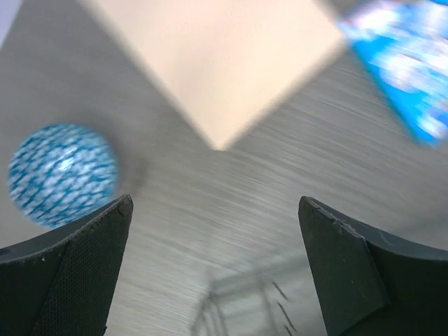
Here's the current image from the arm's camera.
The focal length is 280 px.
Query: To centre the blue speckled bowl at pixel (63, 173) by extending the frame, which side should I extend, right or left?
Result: left
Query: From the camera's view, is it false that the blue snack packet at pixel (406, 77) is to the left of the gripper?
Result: yes
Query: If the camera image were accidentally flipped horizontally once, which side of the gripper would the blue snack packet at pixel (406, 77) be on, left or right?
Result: left
